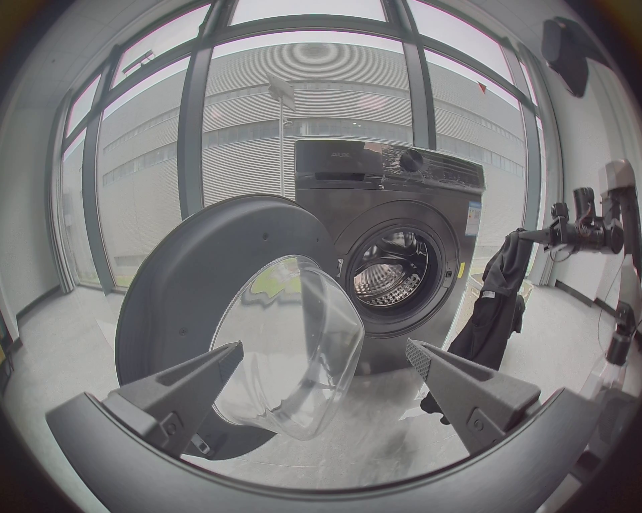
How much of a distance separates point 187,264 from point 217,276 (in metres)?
0.032

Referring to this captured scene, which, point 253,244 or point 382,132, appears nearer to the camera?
point 253,244

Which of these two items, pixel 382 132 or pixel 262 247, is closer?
pixel 262 247

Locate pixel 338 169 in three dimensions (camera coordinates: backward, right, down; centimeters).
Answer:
(-38.2, 4.1, -20.5)

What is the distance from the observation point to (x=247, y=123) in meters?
0.876

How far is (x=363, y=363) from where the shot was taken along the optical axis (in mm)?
601

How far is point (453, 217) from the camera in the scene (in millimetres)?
436

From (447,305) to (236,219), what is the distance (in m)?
0.696

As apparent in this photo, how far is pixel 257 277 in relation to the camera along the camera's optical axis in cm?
19.5

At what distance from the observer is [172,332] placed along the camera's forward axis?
10.7cm

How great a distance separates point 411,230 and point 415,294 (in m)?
0.269

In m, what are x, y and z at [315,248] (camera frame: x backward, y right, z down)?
(-0.311, -0.010, -0.014)

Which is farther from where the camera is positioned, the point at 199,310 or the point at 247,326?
the point at 247,326

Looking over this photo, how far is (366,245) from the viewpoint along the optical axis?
458 mm

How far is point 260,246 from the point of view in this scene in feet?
0.637

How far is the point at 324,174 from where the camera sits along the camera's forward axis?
0.389 metres

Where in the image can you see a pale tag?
(487, 294)

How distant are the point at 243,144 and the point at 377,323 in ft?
3.936
